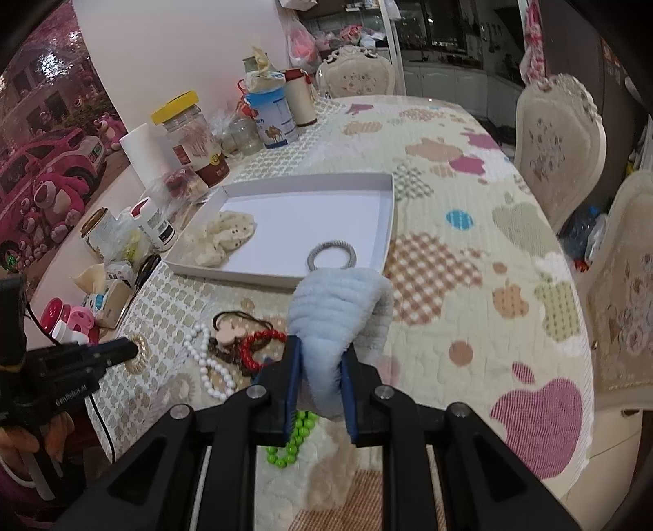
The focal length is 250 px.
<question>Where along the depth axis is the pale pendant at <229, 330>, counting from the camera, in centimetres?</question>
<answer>About 27.4 centimetres</answer>
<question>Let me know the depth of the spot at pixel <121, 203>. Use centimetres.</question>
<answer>About 44.9 centimetres</answer>
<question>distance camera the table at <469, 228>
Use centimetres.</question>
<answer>About 29.0 centimetres</answer>
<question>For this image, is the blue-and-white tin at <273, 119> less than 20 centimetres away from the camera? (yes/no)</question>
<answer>No</answer>
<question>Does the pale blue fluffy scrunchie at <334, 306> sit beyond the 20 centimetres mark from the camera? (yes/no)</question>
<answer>No</answer>
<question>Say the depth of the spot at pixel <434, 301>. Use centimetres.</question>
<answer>About 24.4 centimetres</answer>
